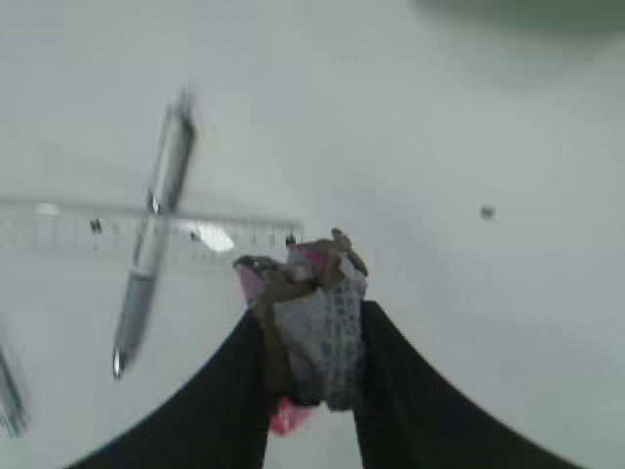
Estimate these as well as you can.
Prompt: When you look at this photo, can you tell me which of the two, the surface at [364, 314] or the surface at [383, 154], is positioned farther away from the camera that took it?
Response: the surface at [383, 154]

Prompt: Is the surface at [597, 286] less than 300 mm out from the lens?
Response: yep

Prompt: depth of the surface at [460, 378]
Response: approx. 245 mm

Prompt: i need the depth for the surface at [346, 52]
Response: approx. 232 mm

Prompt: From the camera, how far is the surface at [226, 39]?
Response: approx. 235 mm

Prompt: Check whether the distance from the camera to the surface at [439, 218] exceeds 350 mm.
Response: nope

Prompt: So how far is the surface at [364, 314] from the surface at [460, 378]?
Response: approx. 164 mm

